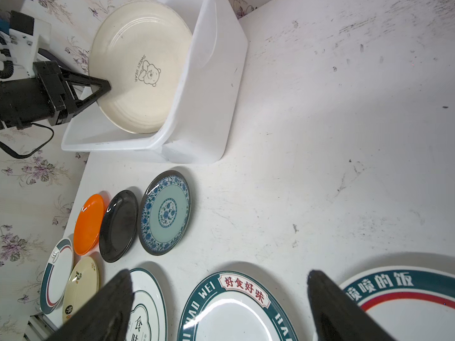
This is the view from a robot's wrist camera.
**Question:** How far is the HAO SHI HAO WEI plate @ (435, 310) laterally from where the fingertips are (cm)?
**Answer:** 18.9 right

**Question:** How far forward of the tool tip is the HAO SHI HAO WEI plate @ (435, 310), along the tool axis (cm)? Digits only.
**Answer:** 4.9

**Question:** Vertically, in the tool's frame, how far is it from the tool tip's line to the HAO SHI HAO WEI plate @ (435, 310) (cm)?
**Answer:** 10.3 down

